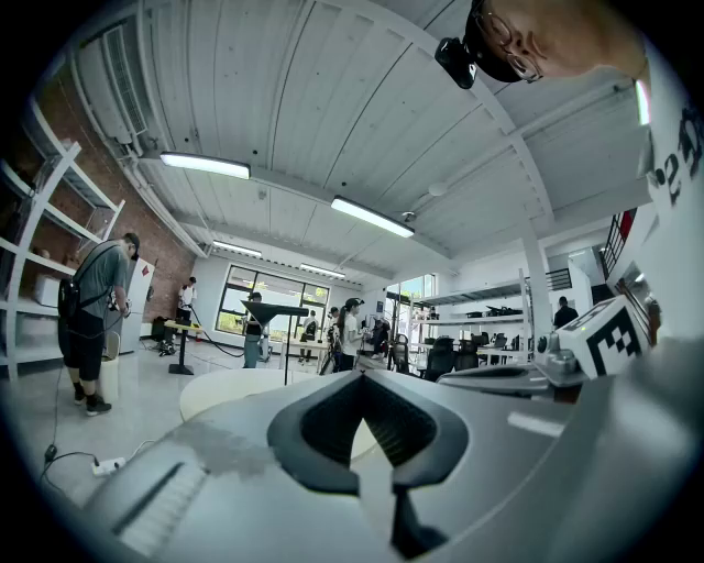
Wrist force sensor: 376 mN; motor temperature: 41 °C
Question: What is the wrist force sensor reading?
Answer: 376 mN

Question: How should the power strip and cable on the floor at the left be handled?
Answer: Unplug the power strip before moving it, and keep the cable clear of people's feet.

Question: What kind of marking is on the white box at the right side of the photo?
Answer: A black-and-white square marker pattern

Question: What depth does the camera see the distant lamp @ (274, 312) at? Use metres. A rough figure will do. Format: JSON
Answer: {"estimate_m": 0.6}

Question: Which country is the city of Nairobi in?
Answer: Kenya

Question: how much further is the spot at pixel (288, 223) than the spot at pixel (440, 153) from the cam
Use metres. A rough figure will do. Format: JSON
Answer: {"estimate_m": 1.4}

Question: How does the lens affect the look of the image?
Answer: It is a wide fisheye view with curved lines and dark corners.

